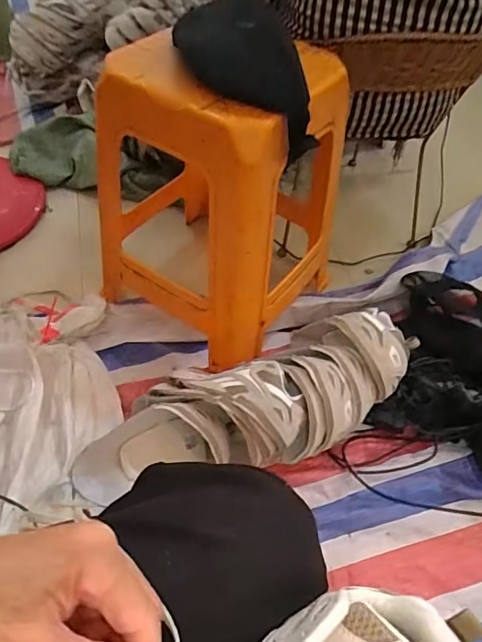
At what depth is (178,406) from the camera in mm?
736

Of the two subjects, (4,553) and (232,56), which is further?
(232,56)

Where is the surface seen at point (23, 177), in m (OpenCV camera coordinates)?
(-0.524, -0.345, 1.168)

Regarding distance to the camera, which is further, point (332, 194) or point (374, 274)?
point (374, 274)

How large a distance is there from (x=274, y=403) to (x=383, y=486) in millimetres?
259

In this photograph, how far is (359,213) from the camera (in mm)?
1368

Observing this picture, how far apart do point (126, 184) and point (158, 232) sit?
6.20 inches

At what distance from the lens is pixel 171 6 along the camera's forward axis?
1273 millimetres

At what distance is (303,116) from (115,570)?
0.610 meters

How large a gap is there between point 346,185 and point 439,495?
888 mm

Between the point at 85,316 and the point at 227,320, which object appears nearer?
the point at 227,320

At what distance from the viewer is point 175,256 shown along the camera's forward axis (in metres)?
1.182

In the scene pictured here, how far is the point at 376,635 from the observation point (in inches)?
9.72

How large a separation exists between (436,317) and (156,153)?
0.726 meters

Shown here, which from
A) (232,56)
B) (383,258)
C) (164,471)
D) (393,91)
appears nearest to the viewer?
(164,471)

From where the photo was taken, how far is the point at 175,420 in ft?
2.536

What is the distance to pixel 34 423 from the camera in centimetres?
78.8

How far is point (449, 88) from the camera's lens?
0.924 m

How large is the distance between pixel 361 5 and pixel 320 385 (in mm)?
609

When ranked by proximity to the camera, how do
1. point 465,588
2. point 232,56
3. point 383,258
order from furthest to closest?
1. point 383,258
2. point 232,56
3. point 465,588

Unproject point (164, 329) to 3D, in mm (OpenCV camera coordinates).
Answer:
(-155, 17, 970)

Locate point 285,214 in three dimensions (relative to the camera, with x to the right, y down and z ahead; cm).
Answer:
(10.1, -23.9, 108.6)

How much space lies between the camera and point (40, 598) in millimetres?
204
